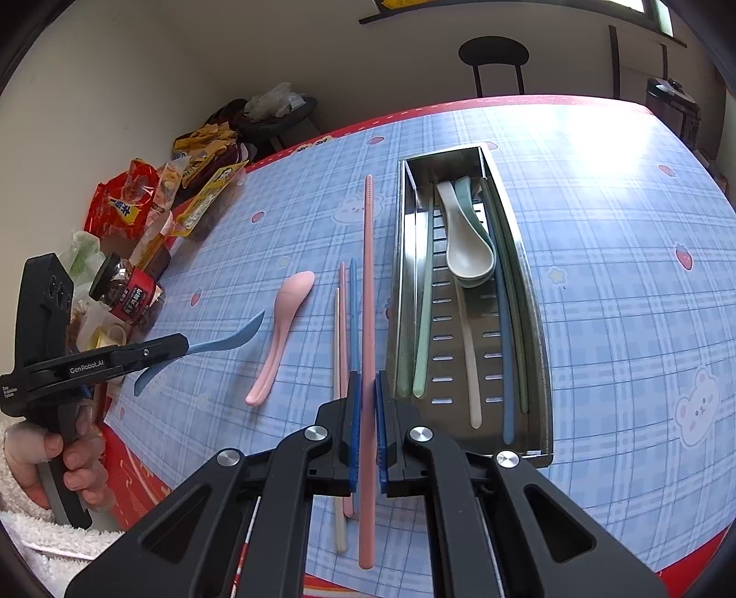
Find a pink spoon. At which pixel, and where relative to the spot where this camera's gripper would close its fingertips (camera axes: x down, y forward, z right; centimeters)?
(285, 318), offset (-2.5, 13.6, -7.8)

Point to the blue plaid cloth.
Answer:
(621, 285)

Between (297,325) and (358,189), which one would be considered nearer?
(297,325)

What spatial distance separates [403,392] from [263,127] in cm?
104.8

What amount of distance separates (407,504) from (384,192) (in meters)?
0.314

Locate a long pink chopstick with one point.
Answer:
(368, 285)

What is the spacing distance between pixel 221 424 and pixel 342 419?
229 mm

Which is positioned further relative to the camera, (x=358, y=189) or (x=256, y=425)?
(x=358, y=189)

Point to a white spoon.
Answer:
[465,249]

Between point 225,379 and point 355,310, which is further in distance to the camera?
point 225,379

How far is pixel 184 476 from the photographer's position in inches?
9.01

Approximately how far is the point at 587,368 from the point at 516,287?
0.081 metres

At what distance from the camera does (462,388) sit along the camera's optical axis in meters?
0.182

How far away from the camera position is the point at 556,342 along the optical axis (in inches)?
6.62

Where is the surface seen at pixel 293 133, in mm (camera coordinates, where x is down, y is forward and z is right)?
(-769, 1064, -323)

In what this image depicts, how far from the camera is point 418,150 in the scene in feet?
1.127

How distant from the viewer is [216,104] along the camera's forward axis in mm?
955

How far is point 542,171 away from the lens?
24.6cm

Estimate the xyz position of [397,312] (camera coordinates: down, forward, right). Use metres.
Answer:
(0.004, 0.187, 0.020)

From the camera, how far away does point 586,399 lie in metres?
0.141

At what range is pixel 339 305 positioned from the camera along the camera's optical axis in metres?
0.256

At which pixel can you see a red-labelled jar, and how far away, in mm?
(127, 295), 354 mm

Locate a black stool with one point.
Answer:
(495, 58)
